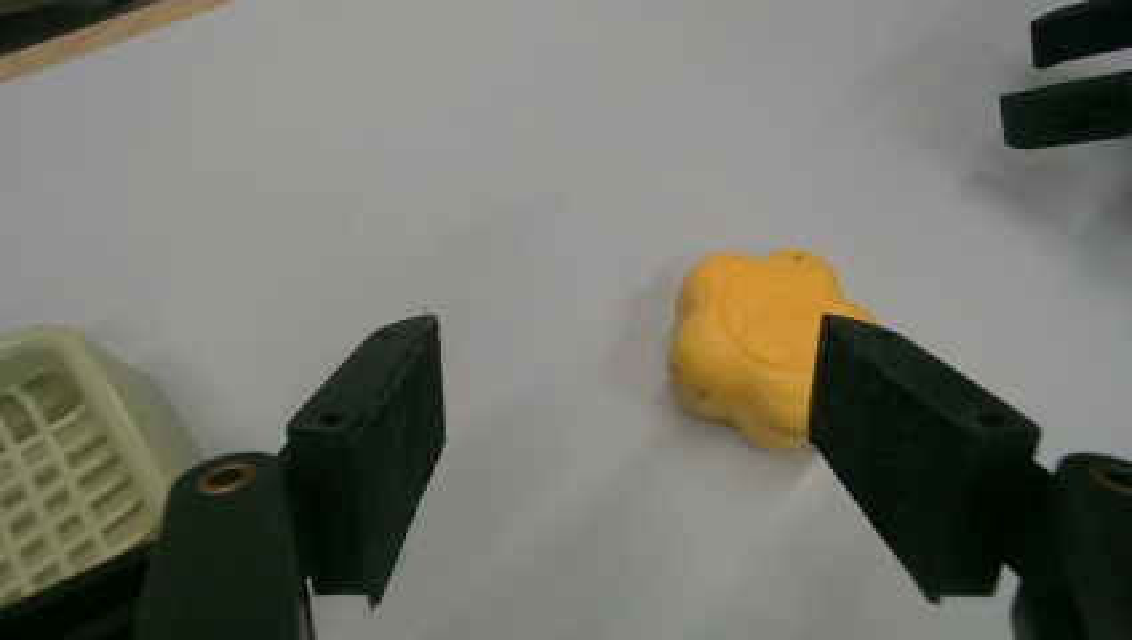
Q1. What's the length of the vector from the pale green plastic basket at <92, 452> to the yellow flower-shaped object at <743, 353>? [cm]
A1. 19.1

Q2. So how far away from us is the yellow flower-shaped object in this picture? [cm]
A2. 16.4

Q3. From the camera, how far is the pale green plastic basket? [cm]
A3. 16.8

